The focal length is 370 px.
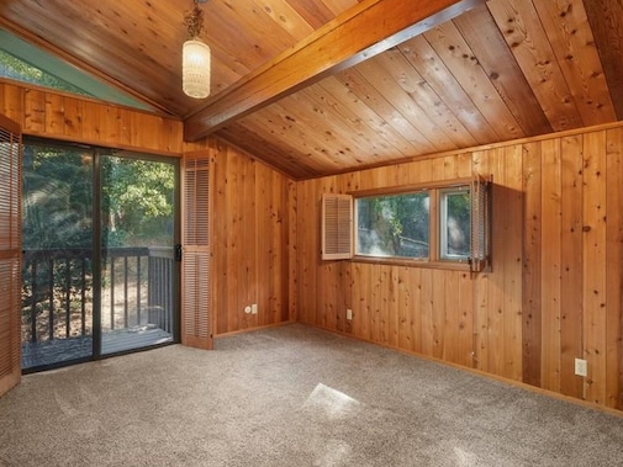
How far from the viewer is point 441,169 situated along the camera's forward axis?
11.9 ft

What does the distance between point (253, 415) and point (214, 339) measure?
1.99 metres

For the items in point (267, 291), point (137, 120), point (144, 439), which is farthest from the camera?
point (267, 291)

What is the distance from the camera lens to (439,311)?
3.62 m

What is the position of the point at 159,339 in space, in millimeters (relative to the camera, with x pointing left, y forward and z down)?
(1731, 4274, 1220)

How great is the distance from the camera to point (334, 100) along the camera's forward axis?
3255 millimetres

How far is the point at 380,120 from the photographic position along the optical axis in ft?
11.0

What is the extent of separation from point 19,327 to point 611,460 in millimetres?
4403

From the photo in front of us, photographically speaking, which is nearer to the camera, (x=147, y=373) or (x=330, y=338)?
(x=147, y=373)

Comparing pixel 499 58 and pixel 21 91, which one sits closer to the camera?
pixel 499 58

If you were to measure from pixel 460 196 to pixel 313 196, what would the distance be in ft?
6.84

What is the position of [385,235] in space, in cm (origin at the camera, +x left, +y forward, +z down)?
(-88, 431, 3)

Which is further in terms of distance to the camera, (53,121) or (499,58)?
(53,121)

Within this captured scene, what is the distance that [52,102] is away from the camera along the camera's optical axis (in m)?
3.60

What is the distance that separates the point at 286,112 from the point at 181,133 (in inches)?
56.0

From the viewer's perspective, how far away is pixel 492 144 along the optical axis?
3.21 meters

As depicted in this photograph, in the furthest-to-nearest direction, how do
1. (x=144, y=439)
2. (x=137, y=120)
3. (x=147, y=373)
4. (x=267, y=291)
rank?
(x=267, y=291) > (x=137, y=120) > (x=147, y=373) > (x=144, y=439)

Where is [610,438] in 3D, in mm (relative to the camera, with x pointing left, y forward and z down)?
(-1891, 2229, 1295)

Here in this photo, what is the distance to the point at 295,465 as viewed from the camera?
203cm

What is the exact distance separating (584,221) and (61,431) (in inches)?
155

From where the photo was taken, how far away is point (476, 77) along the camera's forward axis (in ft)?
8.23

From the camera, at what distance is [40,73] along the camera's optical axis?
3.64 metres

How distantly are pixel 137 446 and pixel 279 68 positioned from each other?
9.06 ft
